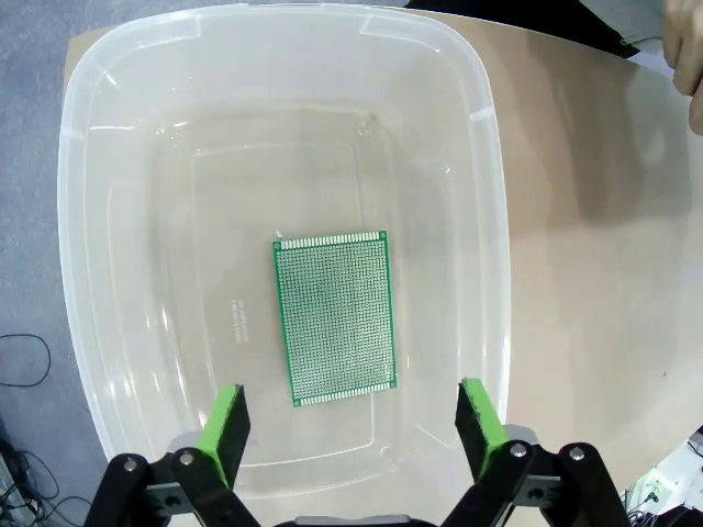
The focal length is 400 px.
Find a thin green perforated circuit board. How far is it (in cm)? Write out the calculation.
Pixel: (334, 317)
Endpoints: (329, 236), (344, 399)
Size in pixels = √((344 − 329)² + (399 − 236)²) = 164 px
True size ≈ 12.0 cm
Depth = focal length × true size ÷ size in pixels = 400 × 12.0 ÷ 164 = 29.3 cm
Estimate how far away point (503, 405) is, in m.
0.198
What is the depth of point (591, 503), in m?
0.072
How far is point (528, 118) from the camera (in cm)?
30.2
